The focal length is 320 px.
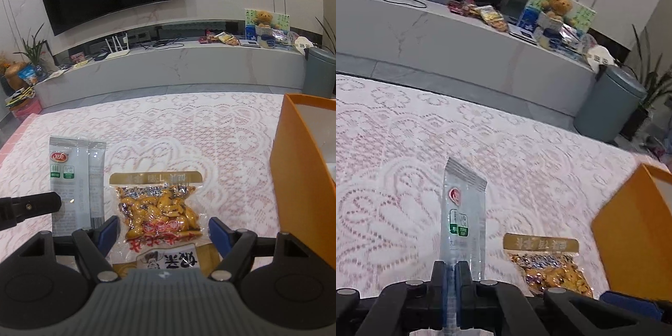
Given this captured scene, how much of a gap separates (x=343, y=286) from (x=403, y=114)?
26.8 cm

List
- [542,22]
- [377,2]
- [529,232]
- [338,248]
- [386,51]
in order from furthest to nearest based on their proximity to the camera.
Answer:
[542,22], [386,51], [377,2], [529,232], [338,248]

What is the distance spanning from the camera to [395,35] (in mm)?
1291

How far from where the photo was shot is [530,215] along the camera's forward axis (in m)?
0.371

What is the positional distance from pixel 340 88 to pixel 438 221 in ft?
0.866

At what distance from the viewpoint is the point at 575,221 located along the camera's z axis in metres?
0.399

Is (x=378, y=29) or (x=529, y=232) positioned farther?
(x=378, y=29)

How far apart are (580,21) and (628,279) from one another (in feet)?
5.327

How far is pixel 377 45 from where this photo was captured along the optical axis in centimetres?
130.5

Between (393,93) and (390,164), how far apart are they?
160 millimetres

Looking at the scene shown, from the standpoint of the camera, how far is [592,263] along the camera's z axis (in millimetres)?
354

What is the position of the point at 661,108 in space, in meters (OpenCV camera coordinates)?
(1.177, -0.454, 2.094)

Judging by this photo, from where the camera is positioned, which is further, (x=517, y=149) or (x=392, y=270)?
(x=517, y=149)

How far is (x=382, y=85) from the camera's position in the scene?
452 mm

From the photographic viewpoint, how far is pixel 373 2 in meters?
1.164

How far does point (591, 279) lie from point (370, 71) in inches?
51.75

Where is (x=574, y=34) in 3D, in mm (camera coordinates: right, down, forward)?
(403, -729, 1587)

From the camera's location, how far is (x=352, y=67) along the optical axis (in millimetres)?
1255

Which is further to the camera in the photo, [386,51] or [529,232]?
[386,51]

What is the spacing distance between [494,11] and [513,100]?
48.4cm

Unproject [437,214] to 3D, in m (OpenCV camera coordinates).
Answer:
(-0.067, 0.046, 0.312)

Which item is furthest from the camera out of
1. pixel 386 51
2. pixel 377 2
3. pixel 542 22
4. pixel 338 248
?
pixel 542 22

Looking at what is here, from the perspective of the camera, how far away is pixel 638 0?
155.6cm
